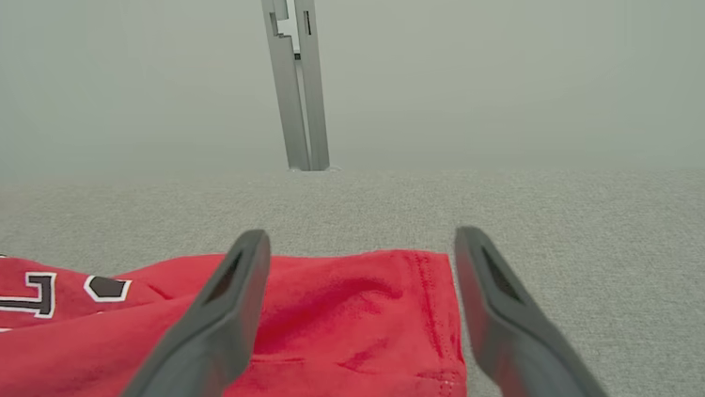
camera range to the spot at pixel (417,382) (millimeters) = 210
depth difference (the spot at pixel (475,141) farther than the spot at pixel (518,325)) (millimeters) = 697
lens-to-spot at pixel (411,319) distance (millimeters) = 240
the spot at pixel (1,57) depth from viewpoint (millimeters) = 799
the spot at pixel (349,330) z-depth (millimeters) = 238
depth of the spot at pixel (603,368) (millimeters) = 246
